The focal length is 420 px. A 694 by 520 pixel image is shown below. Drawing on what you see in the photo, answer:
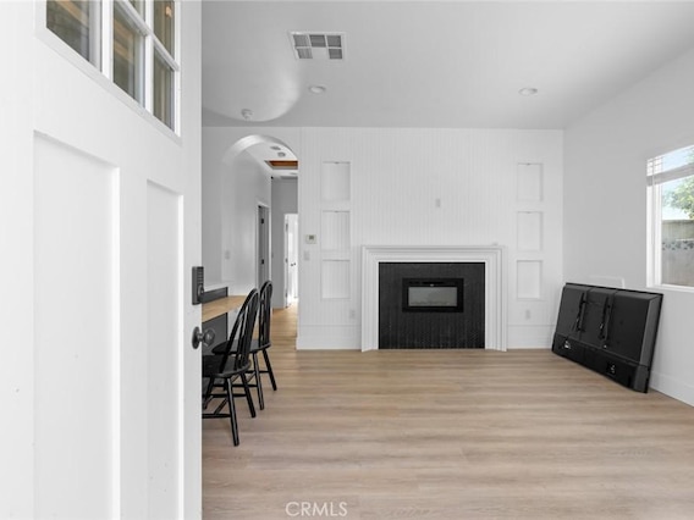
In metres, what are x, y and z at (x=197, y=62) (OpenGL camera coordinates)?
(-0.46, 0.60, -1.31)

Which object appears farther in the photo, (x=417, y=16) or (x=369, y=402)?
(x=369, y=402)

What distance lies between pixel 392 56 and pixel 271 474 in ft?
9.38

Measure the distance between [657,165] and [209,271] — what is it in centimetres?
479

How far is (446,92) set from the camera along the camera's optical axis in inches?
151

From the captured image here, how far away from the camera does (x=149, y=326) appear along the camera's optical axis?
982 mm

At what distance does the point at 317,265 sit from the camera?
5.08 m

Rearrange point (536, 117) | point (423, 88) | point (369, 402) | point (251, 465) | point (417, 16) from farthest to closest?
point (536, 117) → point (423, 88) → point (369, 402) → point (417, 16) → point (251, 465)

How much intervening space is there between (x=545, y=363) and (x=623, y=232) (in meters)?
1.48

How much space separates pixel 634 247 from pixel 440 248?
76.2 inches

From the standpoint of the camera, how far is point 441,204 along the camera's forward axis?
5060 mm

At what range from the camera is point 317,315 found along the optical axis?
16.6ft

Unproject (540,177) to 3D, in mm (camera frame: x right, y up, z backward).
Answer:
(2371, 1009, -5090)

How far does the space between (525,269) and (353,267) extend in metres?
2.11

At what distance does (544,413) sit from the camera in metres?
2.83

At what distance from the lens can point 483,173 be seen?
5.04m

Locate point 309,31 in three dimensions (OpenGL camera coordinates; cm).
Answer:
(-24, 151, -281)

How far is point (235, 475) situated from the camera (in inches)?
80.8

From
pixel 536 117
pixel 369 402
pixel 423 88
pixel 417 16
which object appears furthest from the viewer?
pixel 536 117

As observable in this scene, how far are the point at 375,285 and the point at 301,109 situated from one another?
2.09m

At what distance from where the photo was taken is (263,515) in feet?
5.73

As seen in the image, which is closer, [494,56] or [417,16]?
[417,16]

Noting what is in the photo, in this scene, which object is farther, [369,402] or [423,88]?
[423,88]
